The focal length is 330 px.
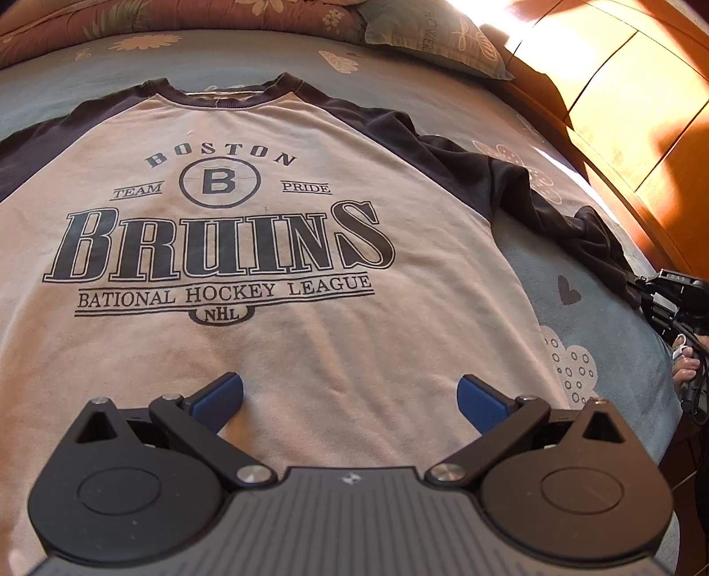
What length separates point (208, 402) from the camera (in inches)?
4.16

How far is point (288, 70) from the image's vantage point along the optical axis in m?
0.398

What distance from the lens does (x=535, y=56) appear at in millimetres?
608

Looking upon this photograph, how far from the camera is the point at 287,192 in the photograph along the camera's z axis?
0.229 meters

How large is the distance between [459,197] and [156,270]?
260 mm

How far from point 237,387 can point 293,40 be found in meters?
0.720

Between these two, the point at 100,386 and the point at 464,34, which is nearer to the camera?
the point at 100,386

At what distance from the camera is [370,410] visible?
160mm

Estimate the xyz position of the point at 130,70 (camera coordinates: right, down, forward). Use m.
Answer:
(-0.320, -0.331, 0.309)

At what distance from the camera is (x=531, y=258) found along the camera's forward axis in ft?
0.950

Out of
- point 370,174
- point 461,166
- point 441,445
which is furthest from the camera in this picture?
point 461,166

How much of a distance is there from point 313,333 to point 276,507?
0.125 m

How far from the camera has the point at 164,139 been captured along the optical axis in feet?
0.761

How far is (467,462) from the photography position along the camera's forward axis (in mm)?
63

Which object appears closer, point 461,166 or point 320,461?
point 320,461

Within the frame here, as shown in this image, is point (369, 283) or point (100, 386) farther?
point (369, 283)

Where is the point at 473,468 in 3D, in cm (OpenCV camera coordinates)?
(2.6, 3.6, 6.1)

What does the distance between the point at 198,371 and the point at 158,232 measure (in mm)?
96

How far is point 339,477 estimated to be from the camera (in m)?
0.060

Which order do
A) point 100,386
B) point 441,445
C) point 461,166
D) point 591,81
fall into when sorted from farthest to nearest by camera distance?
point 591,81 > point 461,166 > point 441,445 > point 100,386

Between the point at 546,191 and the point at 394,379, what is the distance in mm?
428

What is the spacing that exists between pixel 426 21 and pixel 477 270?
2.360 feet

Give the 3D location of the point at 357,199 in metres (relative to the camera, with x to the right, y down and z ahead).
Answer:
(0.005, -0.077, 0.249)
